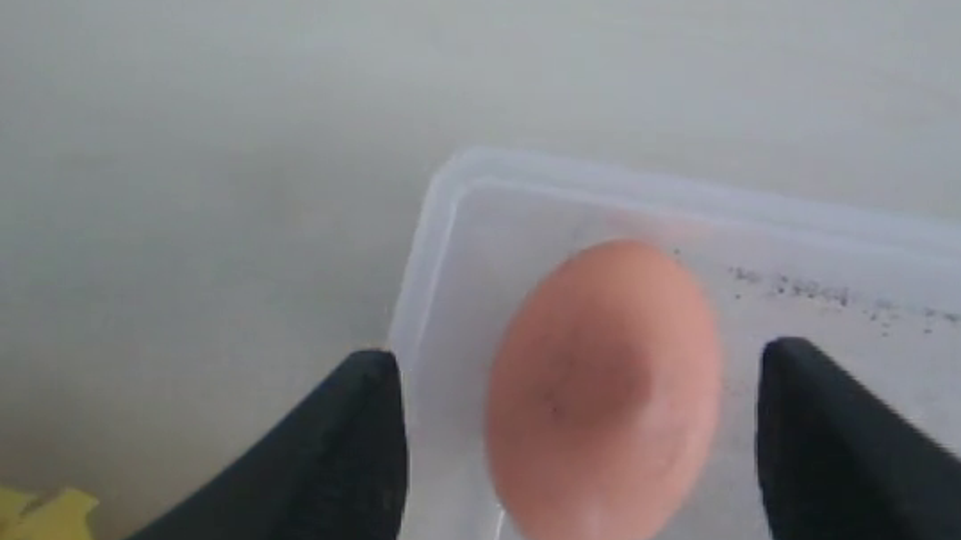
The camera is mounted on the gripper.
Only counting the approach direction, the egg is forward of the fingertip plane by 0.024 m.
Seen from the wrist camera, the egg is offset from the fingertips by 0.005 m to the right.
